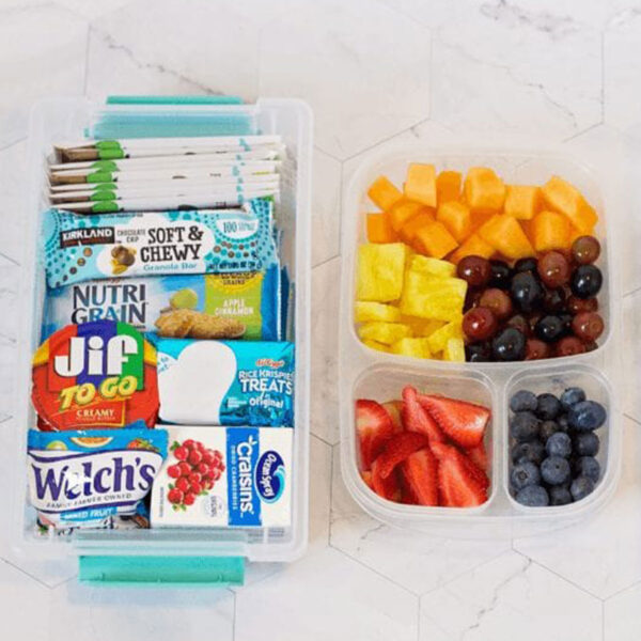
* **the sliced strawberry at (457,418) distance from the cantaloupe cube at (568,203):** 15 cm
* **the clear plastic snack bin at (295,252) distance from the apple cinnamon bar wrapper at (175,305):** 8 cm
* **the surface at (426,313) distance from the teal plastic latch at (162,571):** 22 cm
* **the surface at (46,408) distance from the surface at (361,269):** 21 cm
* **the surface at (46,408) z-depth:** 106 cm
